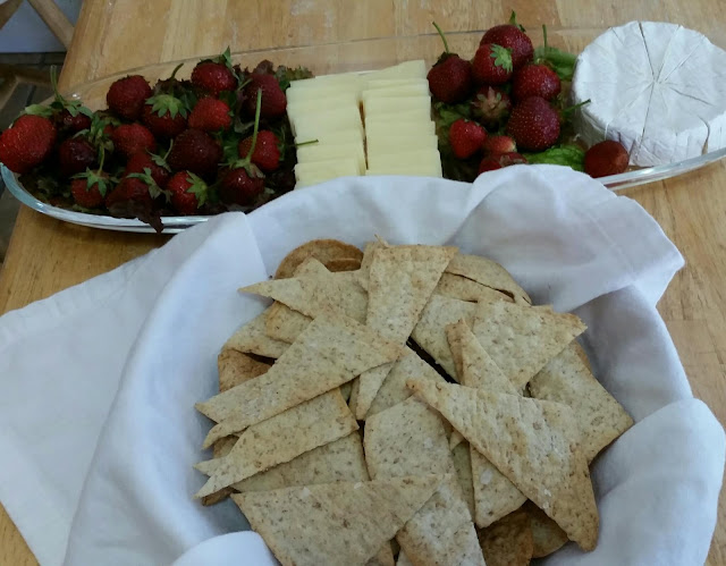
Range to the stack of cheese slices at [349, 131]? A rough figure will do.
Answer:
26 inches.
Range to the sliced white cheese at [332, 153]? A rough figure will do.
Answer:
26 inches.
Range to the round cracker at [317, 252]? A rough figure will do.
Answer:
22 inches.
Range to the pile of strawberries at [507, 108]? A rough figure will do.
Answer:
27 inches.
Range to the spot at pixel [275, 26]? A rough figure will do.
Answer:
31 inches.
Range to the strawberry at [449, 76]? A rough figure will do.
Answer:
27 inches.
